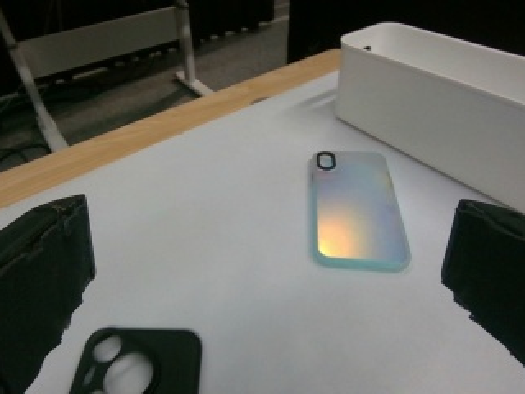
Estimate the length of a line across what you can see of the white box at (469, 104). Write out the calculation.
Actual size ≈ 13.5 cm
Opposite edges: (451, 174), (484, 48)
Apparent size = sqrt((484 - 451)^2 + (174 - 48)^2) = 130 px
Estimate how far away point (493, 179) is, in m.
0.317
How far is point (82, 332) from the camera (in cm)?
24.9
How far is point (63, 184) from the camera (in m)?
0.371
